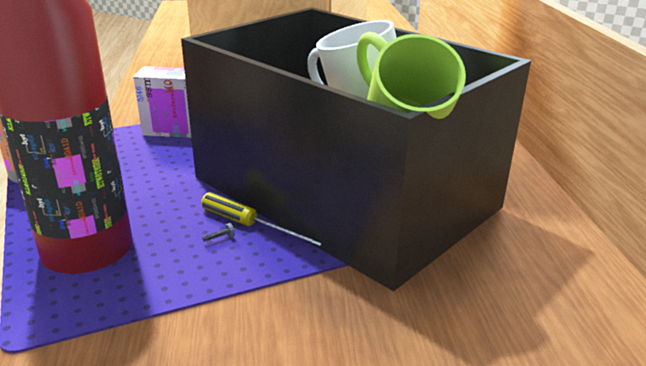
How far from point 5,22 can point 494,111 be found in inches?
16.45

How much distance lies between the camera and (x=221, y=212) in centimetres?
62.6

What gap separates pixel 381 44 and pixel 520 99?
0.575 feet

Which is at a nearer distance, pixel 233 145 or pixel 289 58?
pixel 233 145

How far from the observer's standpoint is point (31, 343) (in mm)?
474

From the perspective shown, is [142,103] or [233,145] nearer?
[233,145]

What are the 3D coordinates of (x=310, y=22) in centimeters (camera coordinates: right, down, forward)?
(-1.6, -20.4, 75.3)

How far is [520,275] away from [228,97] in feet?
1.107

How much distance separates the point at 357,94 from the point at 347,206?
0.127m

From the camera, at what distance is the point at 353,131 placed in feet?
1.633

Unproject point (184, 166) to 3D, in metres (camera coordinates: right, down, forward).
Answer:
(-0.173, -0.020, 0.736)

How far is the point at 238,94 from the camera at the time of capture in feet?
1.944

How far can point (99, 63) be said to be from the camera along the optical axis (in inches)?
19.60

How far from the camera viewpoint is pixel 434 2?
4.855ft

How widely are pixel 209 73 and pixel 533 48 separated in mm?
598

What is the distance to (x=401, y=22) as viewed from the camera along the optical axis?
1.360m

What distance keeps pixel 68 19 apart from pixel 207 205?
246 millimetres

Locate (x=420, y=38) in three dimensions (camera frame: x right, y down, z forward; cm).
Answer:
(8.2, -12.1, 49.3)

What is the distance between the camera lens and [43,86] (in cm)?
46.1

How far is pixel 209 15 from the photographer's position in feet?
2.780
